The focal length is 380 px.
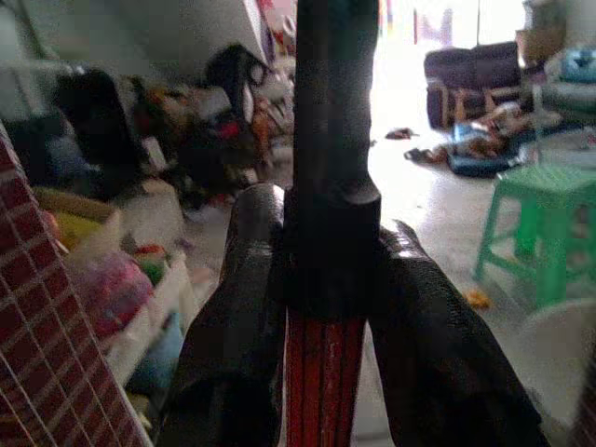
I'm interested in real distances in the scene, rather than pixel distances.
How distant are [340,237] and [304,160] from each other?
0.02 meters

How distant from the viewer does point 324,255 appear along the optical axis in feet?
0.27

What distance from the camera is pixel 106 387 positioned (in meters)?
0.68

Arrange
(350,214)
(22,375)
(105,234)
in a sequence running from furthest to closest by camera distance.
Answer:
(105,234)
(22,375)
(350,214)

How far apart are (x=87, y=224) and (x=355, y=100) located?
3.926ft

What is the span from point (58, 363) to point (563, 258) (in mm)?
1359

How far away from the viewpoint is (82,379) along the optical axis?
2.040 feet

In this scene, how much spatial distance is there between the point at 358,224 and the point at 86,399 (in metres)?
0.72

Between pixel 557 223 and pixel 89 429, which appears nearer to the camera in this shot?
pixel 89 429

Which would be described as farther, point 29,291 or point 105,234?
point 105,234

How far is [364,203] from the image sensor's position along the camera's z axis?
0.252 feet

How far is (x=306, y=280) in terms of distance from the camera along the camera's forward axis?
86 millimetres

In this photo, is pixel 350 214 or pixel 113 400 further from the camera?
pixel 113 400

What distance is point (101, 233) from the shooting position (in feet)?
3.42

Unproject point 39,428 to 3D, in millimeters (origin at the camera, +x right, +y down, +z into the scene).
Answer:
(-373, 295, 543)

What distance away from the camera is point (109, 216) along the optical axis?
42.85 inches

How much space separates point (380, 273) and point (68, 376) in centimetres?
67.5

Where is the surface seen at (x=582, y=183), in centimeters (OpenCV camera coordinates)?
(87.0, -11.7, 117.5)

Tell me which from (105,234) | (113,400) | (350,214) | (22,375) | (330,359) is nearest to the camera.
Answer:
(350,214)

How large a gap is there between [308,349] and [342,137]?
53 millimetres

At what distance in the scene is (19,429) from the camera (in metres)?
0.53

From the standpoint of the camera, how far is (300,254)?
0.08 m

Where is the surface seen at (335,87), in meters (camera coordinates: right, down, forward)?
(0.006, -0.025, 0.070)
